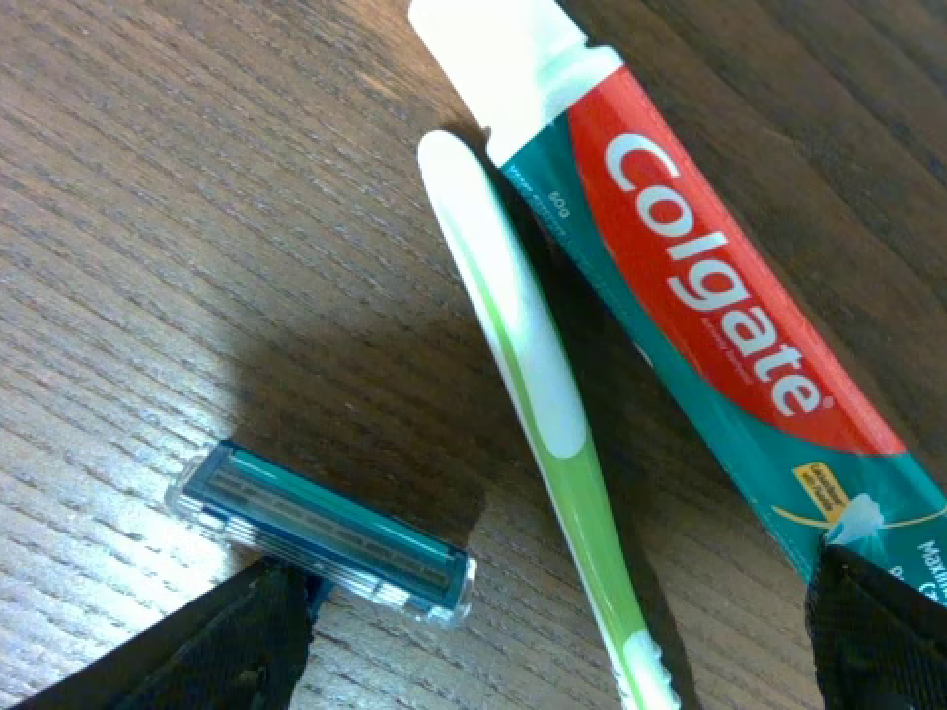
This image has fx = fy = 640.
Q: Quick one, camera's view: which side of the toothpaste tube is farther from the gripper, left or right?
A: Right.
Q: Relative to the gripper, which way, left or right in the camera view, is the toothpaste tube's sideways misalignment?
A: Right.
